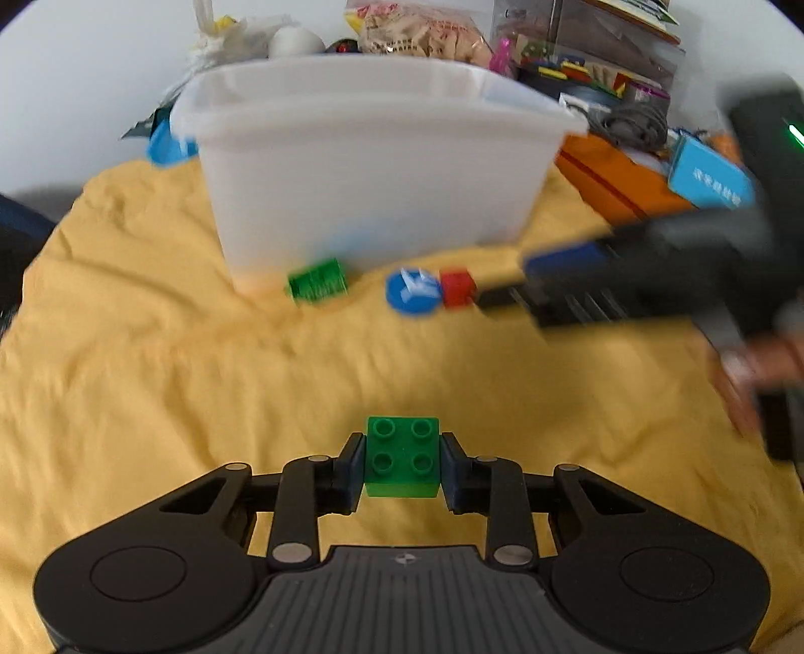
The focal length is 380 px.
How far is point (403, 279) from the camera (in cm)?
25.2
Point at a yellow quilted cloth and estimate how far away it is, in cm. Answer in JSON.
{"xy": [151, 377], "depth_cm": 18.1}
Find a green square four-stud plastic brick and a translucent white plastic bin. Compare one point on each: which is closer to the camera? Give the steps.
Green square four-stud plastic brick: pixel (402, 455), depth ≈ 13.7 cm
Translucent white plastic bin: pixel (372, 166), depth ≈ 19.3 cm
Comparison: 13.7 < 19.3
Answer: green square four-stud plastic brick
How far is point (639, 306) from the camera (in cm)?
11.8
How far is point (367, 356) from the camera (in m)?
0.216
